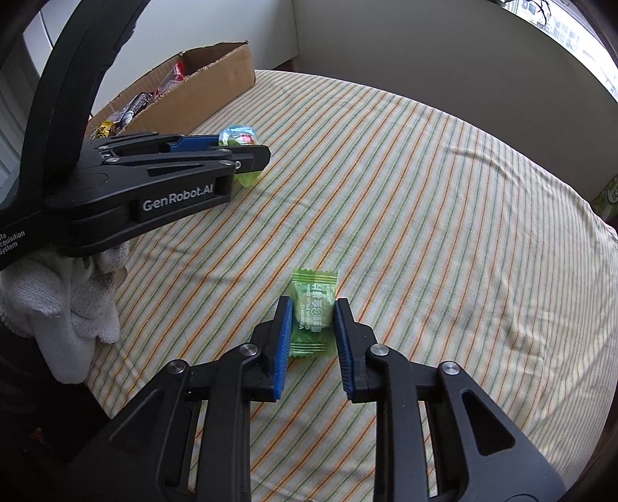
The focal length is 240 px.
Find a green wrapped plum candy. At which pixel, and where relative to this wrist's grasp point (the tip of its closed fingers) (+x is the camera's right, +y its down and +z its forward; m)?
(313, 309), offset (0.001, -0.004, -0.013)

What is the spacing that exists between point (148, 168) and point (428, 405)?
0.447 feet

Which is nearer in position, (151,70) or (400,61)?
(151,70)

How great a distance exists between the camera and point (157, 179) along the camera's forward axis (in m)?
0.069

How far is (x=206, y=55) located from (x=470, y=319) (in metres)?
0.435

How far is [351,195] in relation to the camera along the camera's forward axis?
0.544 ft

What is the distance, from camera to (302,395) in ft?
0.360

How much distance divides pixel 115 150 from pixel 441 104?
0.719m

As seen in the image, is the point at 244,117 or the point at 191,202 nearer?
the point at 191,202

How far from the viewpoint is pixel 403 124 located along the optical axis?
0.197 m

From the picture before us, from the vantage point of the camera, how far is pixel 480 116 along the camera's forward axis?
1.513 ft

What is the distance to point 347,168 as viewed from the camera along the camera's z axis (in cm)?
17.7

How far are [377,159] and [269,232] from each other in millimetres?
104

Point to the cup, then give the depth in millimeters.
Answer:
[238, 137], 160 millimeters

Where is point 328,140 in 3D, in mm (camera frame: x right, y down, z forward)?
(16, -89, 192)

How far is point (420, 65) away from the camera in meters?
0.445

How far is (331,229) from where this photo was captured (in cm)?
15.5

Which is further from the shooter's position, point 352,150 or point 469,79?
point 469,79

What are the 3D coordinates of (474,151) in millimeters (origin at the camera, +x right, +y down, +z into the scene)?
(157, -88, 175)
